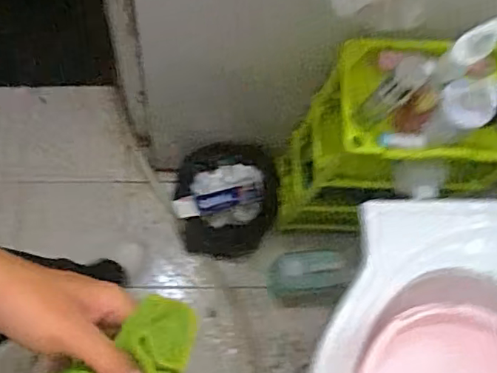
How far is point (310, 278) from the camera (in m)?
1.339
